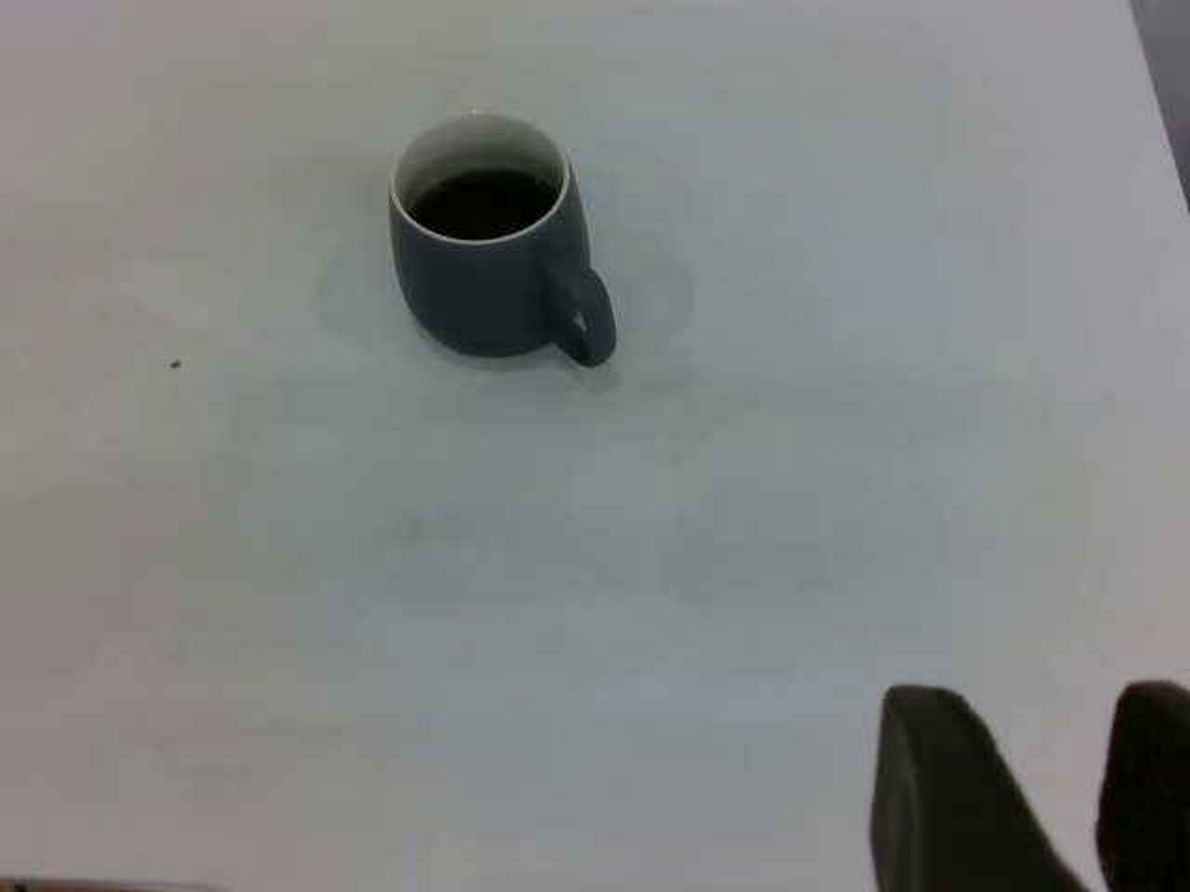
The span of the cup from edge to edge is 9.3 centimeters.
